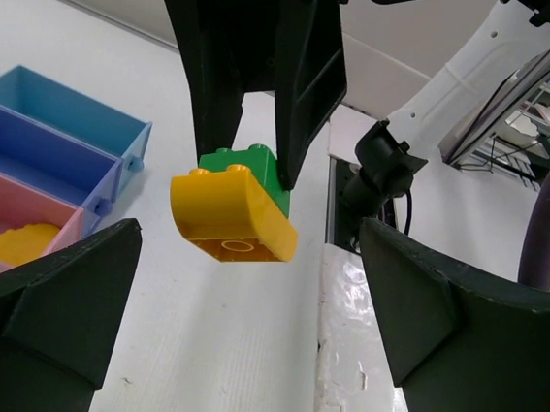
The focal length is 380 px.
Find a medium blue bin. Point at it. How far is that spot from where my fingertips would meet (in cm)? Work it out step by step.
Where the fingertips would meet: pixel (246, 226), depth ≈ 14.9 cm
Medium blue bin: pixel (22, 91), depth ≈ 45.4 cm
Forward = object depth − fingertip depth = 45.4 − 14.9 = 30.5 cm
Right of the fingertips ≈ -28.3 cm
Down from the fingertips ≈ -12.9 cm
Total distance = √(forward² + right² + down²) = √(30.5² + (-28.3)² + (-12.9)²) = 43.6 cm
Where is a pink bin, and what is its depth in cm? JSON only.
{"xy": [1, 204], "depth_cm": 35.8}
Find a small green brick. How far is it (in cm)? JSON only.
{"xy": [257, 157], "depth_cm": 15.3}
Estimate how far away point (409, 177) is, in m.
0.514
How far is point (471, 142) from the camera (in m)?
0.779
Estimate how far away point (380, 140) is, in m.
0.512
